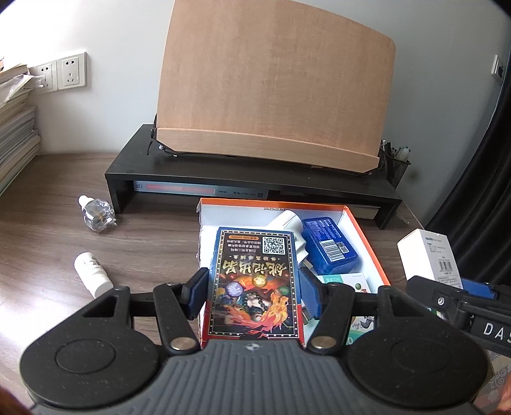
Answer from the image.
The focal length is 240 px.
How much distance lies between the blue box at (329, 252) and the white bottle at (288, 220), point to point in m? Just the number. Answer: 0.070
